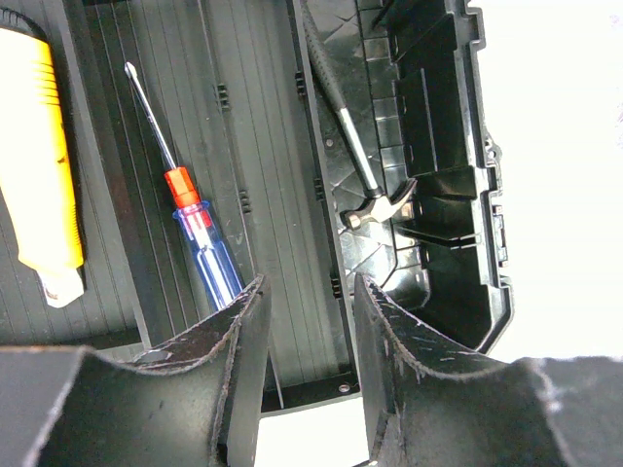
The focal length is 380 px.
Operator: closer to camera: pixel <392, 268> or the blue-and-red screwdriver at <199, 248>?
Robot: the blue-and-red screwdriver at <199, 248>
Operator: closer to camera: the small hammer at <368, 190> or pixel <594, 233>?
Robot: the small hammer at <368, 190>
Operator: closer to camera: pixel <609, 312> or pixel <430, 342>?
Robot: pixel <430, 342>
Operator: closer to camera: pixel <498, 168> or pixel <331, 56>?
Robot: pixel <498, 168>
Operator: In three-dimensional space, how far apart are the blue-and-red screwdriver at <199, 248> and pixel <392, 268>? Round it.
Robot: 9 in
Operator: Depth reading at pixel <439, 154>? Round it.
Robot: 13 in
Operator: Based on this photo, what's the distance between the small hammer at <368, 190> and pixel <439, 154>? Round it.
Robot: 3 in
